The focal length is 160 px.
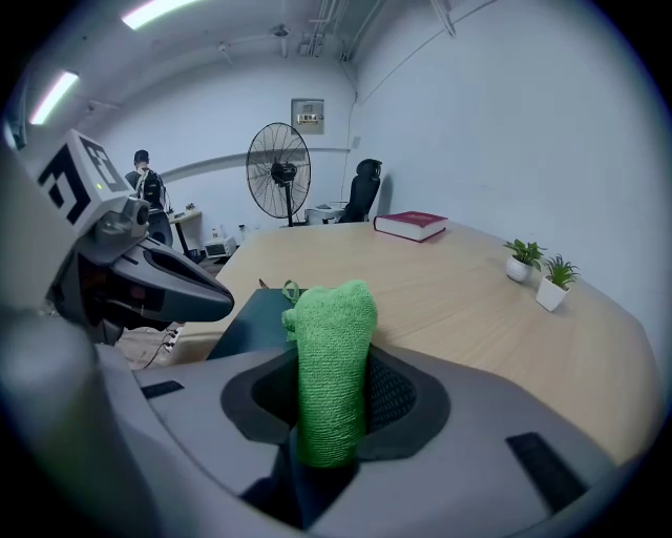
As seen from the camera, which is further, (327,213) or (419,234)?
(327,213)

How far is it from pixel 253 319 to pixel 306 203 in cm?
242.0

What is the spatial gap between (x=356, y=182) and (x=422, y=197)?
0.55m

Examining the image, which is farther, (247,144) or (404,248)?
(247,144)

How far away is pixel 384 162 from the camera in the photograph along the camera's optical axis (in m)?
1.46

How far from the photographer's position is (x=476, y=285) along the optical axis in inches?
9.14

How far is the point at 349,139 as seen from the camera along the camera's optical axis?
6.632 feet

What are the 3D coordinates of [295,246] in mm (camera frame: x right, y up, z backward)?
(-111, 42, -409)

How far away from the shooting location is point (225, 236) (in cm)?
230.5

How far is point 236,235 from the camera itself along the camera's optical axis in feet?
7.79

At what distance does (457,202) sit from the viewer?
79.6 cm

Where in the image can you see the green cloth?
(333, 358)

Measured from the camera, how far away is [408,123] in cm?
100.4

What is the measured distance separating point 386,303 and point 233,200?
275.0cm

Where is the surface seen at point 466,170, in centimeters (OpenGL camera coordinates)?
(72.3, 51.6, -68.0)

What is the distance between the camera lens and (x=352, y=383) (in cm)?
8.0

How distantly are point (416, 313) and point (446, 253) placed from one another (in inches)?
10.37

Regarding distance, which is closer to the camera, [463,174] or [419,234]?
[419,234]
